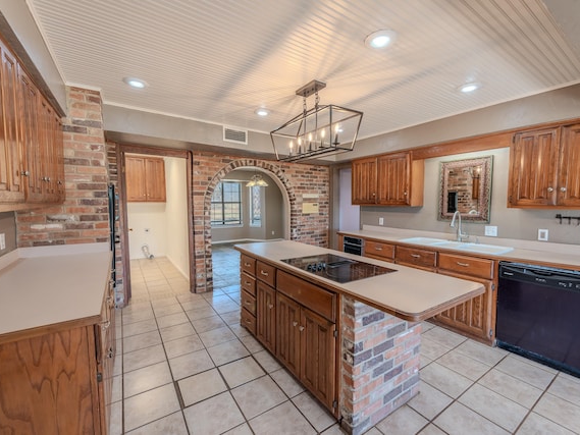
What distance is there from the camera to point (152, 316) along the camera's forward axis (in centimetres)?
334

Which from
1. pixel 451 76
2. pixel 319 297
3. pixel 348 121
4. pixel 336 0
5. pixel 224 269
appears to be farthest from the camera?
pixel 224 269

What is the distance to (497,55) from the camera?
184 cm

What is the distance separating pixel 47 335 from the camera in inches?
44.2

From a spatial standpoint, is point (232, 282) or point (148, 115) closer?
point (148, 115)

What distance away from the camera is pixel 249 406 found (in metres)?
1.87

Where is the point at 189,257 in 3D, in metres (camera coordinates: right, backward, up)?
(-1.57, -4.22, -0.62)

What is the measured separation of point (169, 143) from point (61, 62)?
145 cm

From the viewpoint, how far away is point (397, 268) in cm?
201

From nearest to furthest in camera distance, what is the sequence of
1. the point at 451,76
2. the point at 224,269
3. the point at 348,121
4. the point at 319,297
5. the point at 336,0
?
the point at 336,0 < the point at 319,297 < the point at 451,76 < the point at 348,121 < the point at 224,269

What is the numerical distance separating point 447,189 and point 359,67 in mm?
2275

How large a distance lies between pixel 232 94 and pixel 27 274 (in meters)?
2.11

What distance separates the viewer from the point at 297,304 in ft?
6.59

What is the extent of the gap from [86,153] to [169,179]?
308 centimetres

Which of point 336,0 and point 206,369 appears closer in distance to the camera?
point 336,0

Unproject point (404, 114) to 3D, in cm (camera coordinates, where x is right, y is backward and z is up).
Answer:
(133, -310, 120)

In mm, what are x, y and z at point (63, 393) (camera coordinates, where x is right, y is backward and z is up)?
(-965, -1166, -755)

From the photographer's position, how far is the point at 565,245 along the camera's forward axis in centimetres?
255

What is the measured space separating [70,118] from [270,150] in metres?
2.28

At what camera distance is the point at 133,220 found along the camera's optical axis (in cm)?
625

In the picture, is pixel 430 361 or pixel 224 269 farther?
pixel 224 269

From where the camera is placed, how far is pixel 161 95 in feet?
8.67

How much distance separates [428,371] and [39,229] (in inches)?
139
